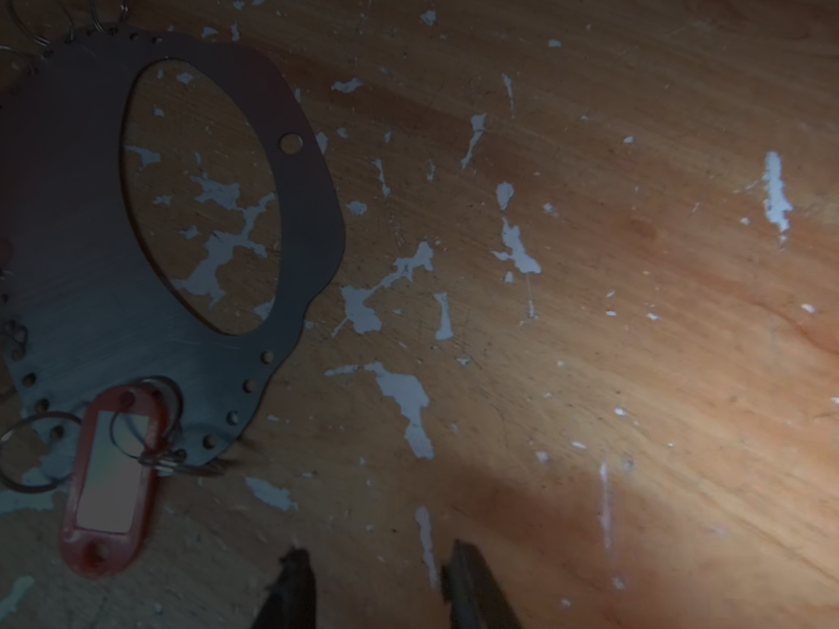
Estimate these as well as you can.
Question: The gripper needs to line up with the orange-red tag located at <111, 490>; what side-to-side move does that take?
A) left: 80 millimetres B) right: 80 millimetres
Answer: A

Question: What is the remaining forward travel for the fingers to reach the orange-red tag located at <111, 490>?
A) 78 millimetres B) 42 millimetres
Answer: B

